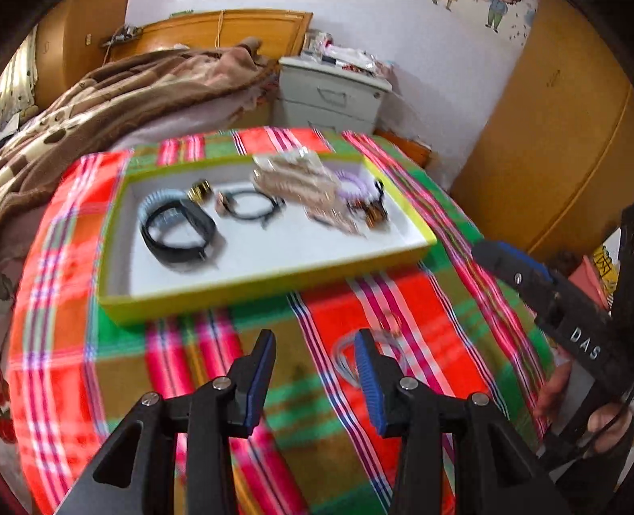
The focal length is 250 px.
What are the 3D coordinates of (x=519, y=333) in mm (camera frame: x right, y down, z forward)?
(245, 87, 212)

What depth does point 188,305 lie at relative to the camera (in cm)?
14.1

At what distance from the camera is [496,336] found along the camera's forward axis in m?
0.202

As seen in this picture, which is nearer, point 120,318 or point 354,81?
point 120,318

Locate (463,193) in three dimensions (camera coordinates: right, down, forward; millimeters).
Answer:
(838, -381, 1207)

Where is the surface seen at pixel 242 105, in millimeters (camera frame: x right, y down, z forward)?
(-230, -483, 645)

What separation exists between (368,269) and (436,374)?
104 mm

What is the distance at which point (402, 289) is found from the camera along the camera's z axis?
0.691 feet

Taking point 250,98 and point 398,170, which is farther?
point 250,98

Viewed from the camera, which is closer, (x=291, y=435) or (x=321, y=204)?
(x=291, y=435)

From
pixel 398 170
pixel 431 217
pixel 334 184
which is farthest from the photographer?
pixel 398 170

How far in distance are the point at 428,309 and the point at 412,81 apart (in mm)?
1305

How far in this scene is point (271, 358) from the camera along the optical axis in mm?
102

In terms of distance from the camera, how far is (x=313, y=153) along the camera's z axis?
0.788 feet

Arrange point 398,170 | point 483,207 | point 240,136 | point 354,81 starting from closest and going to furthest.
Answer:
point 240,136
point 398,170
point 354,81
point 483,207

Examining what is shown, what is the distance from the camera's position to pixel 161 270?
0.539ft

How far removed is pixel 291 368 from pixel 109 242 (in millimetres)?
167

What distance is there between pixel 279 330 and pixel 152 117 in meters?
0.518

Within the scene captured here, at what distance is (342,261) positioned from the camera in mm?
170

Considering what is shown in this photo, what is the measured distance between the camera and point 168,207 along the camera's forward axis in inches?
7.20

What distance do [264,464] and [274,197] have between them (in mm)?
228

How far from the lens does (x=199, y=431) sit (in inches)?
1.98

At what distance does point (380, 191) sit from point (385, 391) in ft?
0.665
